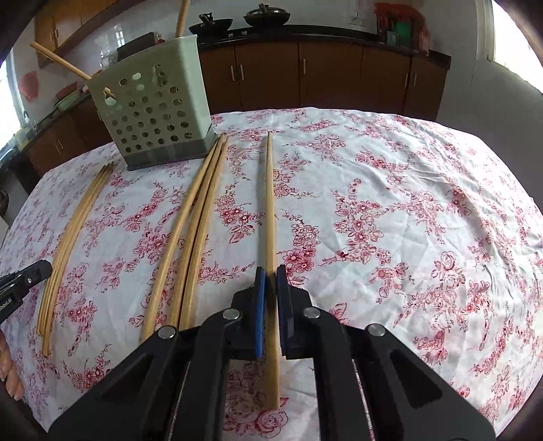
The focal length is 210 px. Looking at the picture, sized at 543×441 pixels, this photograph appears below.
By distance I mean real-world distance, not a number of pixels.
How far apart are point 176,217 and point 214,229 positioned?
4.1 cm

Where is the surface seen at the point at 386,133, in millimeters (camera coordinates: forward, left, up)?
(258, -172, 129)

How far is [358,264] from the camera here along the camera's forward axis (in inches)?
5.22

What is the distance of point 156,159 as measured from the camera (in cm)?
22.9

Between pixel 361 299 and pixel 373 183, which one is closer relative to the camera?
pixel 361 299

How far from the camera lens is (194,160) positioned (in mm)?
229

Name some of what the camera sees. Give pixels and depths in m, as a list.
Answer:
- single chopstick (270, 203): 0.171 m

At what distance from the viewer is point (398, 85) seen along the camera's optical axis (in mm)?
1037

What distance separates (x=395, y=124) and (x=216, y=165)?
297 millimetres

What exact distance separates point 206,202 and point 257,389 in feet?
0.478

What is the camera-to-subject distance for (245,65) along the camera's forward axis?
3.333 feet

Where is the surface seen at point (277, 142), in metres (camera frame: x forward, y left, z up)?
(0.241, -0.008, 0.093)

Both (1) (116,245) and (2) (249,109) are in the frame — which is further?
(2) (249,109)

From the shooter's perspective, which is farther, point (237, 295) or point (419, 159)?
point (419, 159)

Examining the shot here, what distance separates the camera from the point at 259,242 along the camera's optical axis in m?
0.151

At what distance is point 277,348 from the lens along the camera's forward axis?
101mm

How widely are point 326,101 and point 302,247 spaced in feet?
4.536

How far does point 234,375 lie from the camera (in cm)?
9.3
